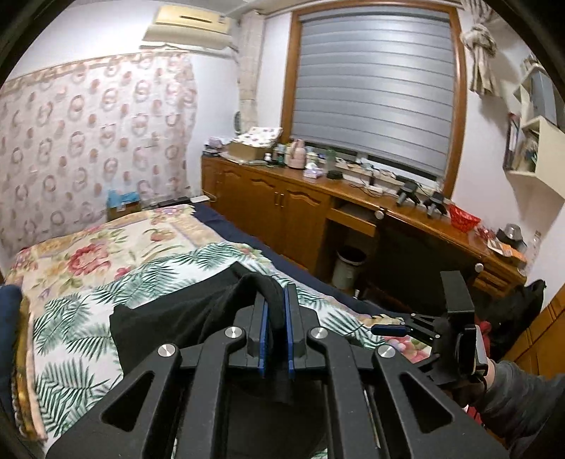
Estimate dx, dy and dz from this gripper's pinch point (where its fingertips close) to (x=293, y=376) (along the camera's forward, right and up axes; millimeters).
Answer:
(-64, 6, -15)

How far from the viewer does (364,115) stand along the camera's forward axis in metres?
1.301

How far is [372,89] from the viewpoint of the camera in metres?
1.172

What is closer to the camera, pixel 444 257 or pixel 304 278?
pixel 444 257

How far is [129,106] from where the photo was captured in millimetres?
1256

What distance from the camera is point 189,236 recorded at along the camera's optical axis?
1.052 m

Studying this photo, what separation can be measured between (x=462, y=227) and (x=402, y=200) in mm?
397

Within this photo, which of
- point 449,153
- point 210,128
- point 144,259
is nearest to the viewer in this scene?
point 144,259

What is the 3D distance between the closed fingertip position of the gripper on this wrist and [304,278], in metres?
0.730

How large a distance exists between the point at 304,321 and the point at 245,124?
2.089 m

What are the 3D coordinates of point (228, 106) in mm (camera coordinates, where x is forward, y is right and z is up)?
(1942, -505, 1377)

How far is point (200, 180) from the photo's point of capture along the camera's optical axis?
2084mm

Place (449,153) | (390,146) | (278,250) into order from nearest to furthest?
(449,153) → (390,146) → (278,250)

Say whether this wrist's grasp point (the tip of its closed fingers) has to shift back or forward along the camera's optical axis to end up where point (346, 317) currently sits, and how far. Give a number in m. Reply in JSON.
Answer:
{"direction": "forward", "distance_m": 0.211}

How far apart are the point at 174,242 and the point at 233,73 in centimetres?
192.8

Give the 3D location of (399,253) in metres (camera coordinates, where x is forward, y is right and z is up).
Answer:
(0.725, 0.459, -0.060)

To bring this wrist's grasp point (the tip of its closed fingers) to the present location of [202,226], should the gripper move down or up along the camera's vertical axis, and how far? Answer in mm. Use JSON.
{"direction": "up", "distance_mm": 95}

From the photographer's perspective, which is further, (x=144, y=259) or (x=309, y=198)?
(x=309, y=198)

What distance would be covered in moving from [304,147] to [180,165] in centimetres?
115.4

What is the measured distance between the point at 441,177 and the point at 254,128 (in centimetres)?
161.9

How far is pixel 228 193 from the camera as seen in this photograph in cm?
186.6

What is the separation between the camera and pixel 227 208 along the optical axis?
193.1cm

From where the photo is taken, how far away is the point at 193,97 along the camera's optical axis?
5.364ft

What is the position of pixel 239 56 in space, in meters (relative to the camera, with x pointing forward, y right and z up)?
(1.584, -0.371, 1.803)

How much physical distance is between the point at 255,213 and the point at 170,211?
66.3 centimetres

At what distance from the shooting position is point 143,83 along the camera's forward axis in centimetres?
123.4
